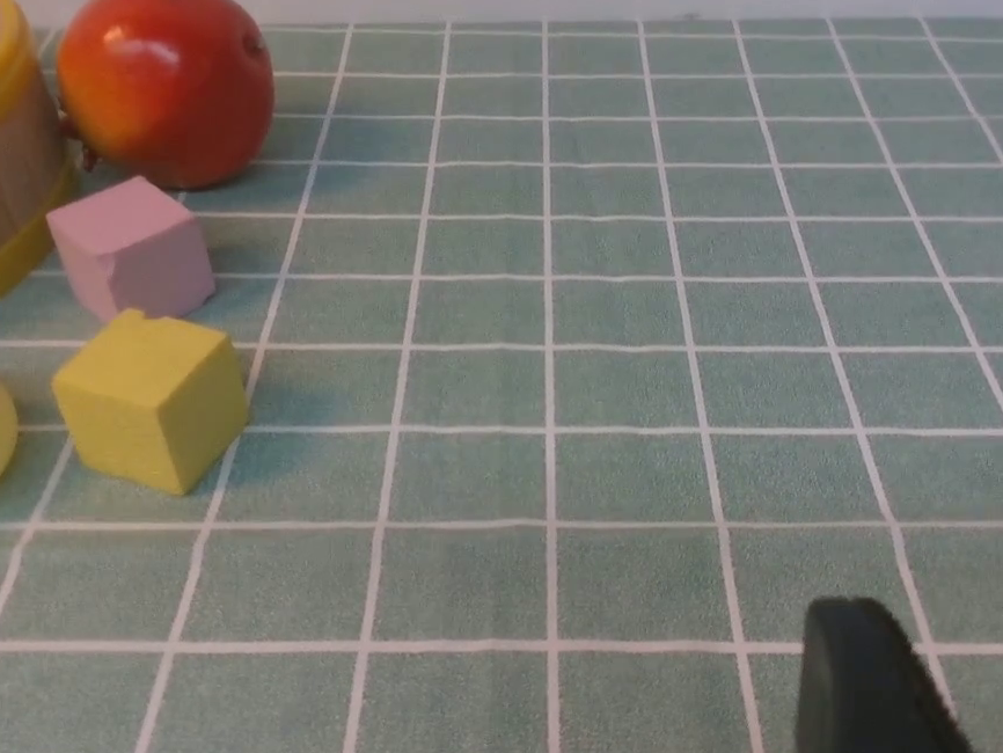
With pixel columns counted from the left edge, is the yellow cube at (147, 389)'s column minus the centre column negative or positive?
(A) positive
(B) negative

(B)

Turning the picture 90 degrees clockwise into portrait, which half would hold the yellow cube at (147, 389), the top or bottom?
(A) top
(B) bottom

(A)

